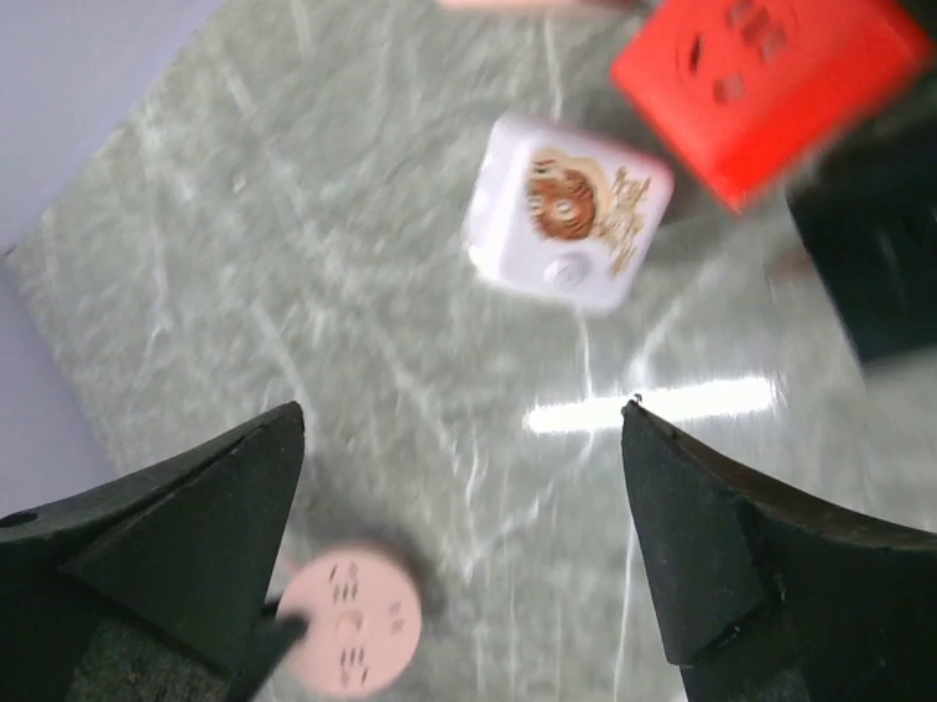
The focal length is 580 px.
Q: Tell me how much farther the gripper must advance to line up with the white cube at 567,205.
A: About 7.9cm.
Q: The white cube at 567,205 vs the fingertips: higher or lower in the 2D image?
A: The white cube at 567,205 is higher in the 2D image.
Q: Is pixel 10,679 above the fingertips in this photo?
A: No.
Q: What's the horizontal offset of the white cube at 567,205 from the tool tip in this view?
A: I'd say 3.4cm right.
